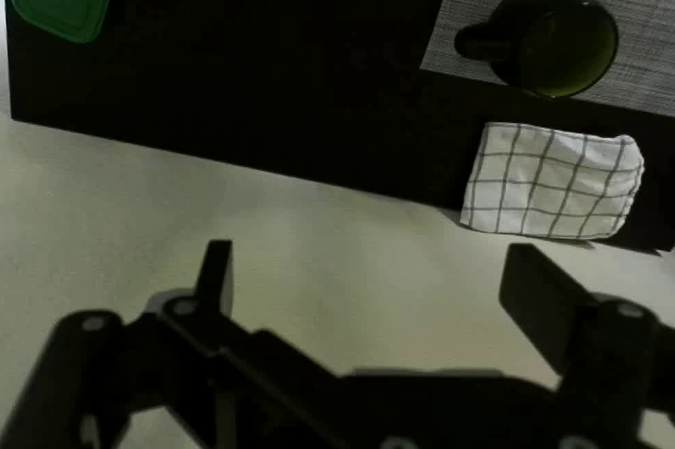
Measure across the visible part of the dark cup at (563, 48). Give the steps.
Real span ≈ 12.2 cm
Edge pixels: (497, 7), (604, 73)
Span in pixels = sqrt((604 - 497)^2 + (73 - 7)^2) = 126 px
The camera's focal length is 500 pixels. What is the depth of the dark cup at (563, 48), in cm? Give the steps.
Depth = focal length * real span / span in pixels = 500 * 12.2 / 126 = 48.4 cm
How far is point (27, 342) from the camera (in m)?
0.366
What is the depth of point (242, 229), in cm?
53.5
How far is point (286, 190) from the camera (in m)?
0.626
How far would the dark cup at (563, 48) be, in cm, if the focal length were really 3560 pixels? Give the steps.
Depth = focal length * real span / span in pixels = 3560 * 12.2 / 126 = 344.7 cm
